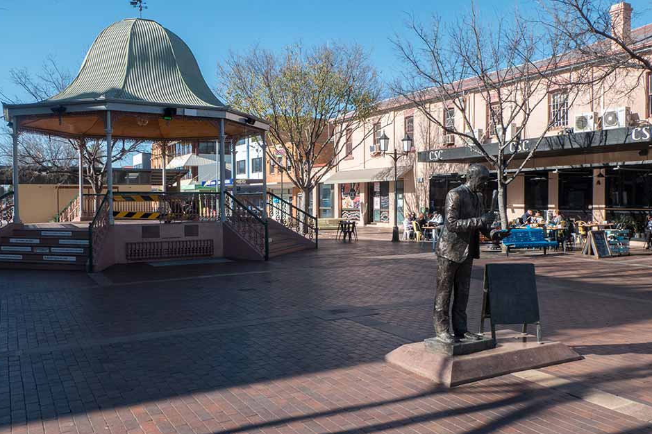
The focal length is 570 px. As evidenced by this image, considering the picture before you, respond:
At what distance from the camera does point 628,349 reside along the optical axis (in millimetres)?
6689

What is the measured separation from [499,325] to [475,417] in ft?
12.0

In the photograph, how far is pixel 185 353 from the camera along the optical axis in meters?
6.58

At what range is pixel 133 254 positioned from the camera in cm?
1601

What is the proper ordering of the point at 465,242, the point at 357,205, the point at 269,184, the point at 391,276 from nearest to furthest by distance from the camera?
1. the point at 465,242
2. the point at 391,276
3. the point at 357,205
4. the point at 269,184

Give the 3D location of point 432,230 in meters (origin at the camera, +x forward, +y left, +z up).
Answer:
(21.67, -4.06, -0.52)

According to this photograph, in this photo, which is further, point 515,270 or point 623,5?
point 623,5

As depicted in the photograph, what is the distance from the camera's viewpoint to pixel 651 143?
18.0 metres

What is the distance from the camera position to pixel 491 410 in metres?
4.85

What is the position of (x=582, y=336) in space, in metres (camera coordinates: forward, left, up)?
(7.36, -3.34, -1.56)

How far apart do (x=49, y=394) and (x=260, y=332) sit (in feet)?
9.48

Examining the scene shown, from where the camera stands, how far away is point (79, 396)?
17.1ft

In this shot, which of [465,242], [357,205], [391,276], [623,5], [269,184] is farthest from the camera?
[269,184]

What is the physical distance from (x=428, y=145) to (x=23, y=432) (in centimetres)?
2687

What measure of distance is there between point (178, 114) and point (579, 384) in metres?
13.4

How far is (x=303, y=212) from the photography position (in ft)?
70.0

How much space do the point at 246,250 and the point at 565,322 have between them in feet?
34.1

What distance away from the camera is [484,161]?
2589 centimetres

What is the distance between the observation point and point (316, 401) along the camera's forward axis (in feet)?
16.6

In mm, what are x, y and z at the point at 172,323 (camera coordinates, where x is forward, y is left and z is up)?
(8184, 2205, -1532)

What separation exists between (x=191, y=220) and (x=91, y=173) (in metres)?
10.8

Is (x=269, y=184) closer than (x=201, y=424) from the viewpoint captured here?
No
